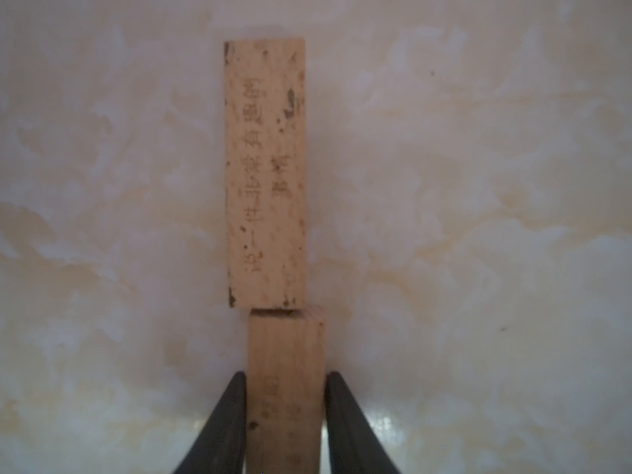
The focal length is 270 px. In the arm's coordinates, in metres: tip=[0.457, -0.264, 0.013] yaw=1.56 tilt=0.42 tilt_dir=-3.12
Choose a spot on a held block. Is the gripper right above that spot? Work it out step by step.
Held block: at (287, 348)
Spot straight below the gripper: (287, 385)
Gap right in the picture ≈ 0.000 m
Gap up in the picture ≈ 0.019 m
Picture right, in the arm's axes = (cos(yaw), sin(yaw)) = (cos(1.56), sin(1.56)) = (0.011, 1.000)
Picture up, in the arm's axes = (-sin(yaw), cos(yaw)) = (-1.000, 0.011)
Move = gap right · picture right + gap up · picture up = 0.000 · (0.011, 1.000) + 0.019 · (-1.000, 0.011) = (-0.019, 0.000) m
Goal = tip + move = (0.457, -0.264) + (-0.019, 0.000) = (0.438, -0.264) m
Length of the move = √((-0.019)² + 0.000²) = 0.019 m
Lined up (within 0.02 m)? 0.019 < 0.02, so yes
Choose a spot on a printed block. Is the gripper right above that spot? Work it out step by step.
Printed block: at (265, 172)
Spot straight below the gripper: (287, 385)
Gap right in the picture ≈ -0.006 m
Gap up in the picture ≈ 0.068 m
Picture right, in the arm's axes = (cos(yaw), sin(yaw)) = (cos(1.56), sin(1.56)) = (0.011, 1.000)
Picture up, in the arm's axes = (-sin(yaw), cos(yaw)) = (-1.000, 0.011)
Move = gap right · picture right + gap up · picture up = -0.006 · (0.011, 1.000) + 0.068 · (-1.000, 0.011) = (-0.068, -0.005) m
Goal = tip + move = (0.457, -0.264) + (-0.068, -0.005) = (0.389, -0.269) m
Length of the move = √((-0.068)² + (-0.005)²) = 0.068 m
Lined up (within 0.02 m)? 0.068 ≥ 0.02, so no
